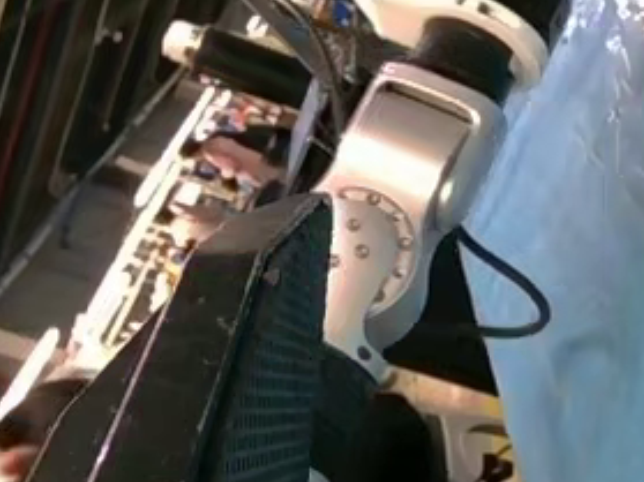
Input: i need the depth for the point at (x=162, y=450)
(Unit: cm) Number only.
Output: 7
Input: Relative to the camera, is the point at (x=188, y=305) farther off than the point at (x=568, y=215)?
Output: nope
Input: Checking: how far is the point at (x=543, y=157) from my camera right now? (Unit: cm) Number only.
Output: 50
